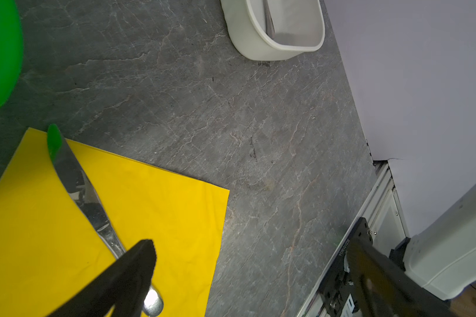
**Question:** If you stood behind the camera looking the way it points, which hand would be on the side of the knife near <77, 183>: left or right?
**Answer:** Left

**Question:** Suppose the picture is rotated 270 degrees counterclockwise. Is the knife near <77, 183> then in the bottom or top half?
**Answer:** Top

